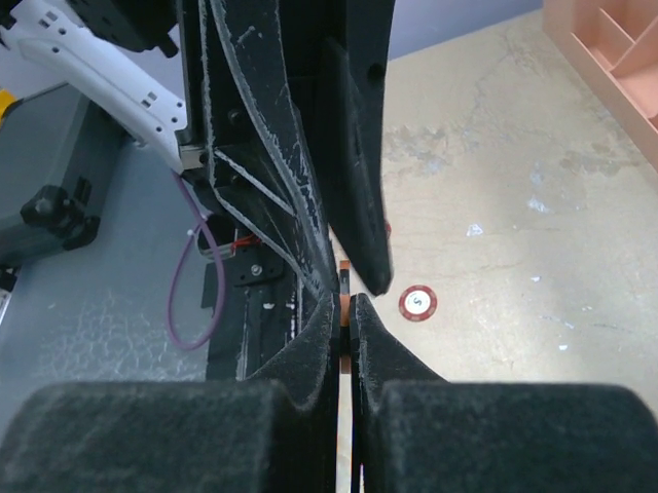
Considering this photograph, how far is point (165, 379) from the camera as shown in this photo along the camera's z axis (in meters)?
0.53

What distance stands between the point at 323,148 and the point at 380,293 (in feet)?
0.20

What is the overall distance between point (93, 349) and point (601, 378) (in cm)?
59.4

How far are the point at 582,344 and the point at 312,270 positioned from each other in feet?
1.07

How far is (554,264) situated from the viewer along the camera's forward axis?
42.5 centimetres

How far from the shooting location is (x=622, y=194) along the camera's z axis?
0.43m

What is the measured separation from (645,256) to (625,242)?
0.068 feet

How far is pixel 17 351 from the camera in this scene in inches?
26.00

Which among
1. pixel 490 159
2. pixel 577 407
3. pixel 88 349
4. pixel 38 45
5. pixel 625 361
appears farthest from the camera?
pixel 88 349

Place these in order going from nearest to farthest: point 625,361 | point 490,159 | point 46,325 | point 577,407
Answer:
point 577,407 → point 625,361 → point 490,159 → point 46,325

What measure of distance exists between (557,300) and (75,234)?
66.9cm

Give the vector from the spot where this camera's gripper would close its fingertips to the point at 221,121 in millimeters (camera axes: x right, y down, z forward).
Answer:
(-47, -66, 26)

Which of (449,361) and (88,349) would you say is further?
(88,349)

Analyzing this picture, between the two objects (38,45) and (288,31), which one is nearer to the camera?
(288,31)

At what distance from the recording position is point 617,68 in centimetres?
46.2

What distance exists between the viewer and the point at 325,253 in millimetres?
156

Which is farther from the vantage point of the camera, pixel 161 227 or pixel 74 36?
pixel 161 227

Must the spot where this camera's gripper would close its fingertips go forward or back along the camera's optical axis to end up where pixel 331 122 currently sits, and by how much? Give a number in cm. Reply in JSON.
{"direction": "forward", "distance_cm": 2.1}

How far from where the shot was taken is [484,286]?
0.44 metres

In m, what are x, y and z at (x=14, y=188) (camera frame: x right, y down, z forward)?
(-0.478, -0.088, 0.700)

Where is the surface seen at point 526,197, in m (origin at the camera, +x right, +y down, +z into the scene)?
(0.215, -0.053, 0.474)

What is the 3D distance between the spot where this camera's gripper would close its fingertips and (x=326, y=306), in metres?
0.03

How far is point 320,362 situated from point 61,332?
0.68 metres

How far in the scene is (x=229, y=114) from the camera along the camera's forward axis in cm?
17.4

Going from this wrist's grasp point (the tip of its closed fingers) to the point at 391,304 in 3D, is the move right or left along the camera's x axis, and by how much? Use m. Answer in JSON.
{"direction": "right", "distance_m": 0.061}

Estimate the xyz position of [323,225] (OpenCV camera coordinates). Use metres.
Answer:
(-0.002, -0.007, 0.157)

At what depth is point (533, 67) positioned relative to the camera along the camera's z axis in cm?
56.5
